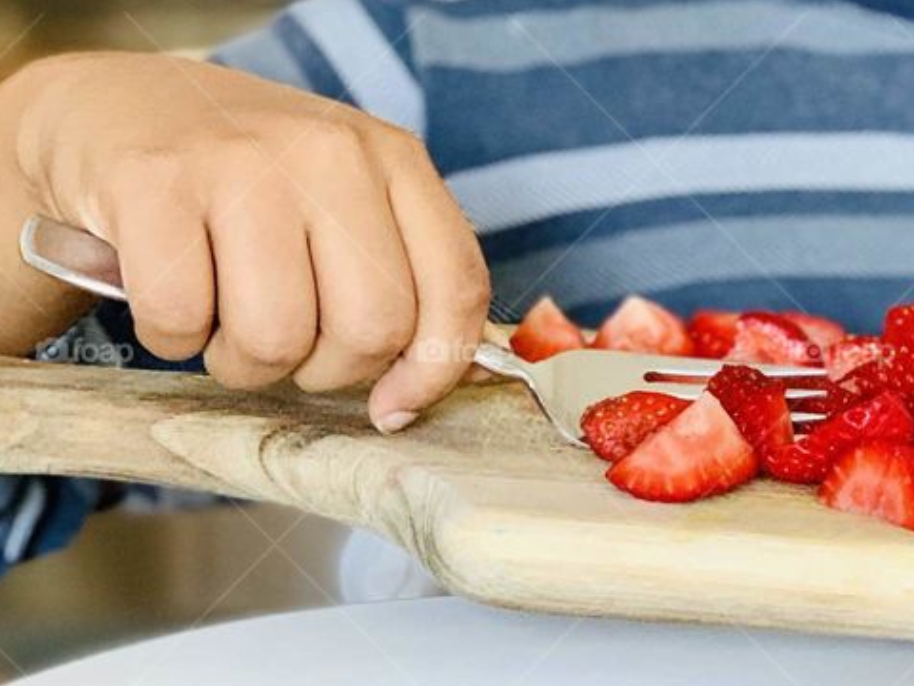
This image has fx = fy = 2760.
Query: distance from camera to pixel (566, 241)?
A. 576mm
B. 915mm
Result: B
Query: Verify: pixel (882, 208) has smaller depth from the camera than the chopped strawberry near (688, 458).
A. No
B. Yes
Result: A
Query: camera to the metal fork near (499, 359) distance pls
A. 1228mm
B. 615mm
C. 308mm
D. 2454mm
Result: B
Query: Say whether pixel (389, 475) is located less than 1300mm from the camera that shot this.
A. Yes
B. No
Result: A
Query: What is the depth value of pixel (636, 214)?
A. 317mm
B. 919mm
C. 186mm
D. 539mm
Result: B
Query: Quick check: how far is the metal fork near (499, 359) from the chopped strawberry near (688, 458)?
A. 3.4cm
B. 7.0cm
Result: B
